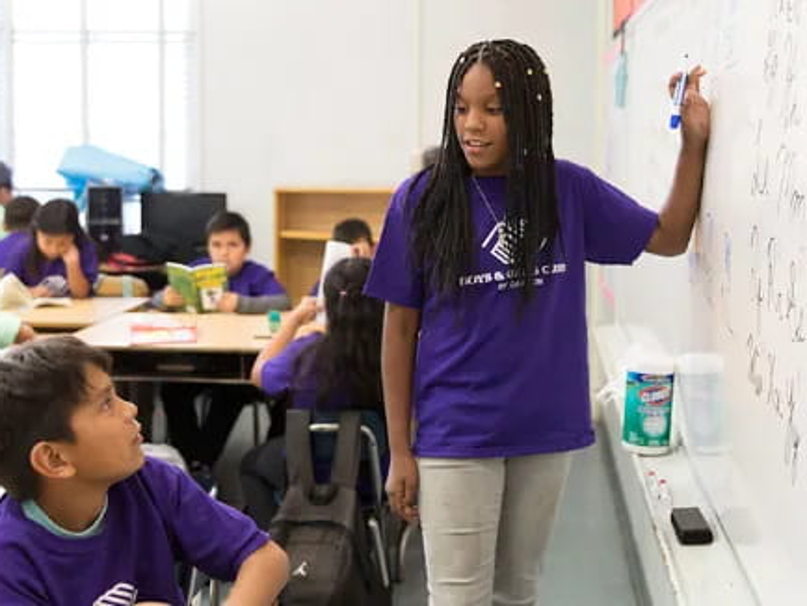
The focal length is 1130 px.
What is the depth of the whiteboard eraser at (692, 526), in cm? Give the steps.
Endpoints: (672, 526), (710, 526)
Real size: about 6.9 cm
Apparent size = 710 - 672 = 38 px
Distance from the camera = focal length * real size / apparent size = 1130 * 6.9 / 38 = 205.2 cm
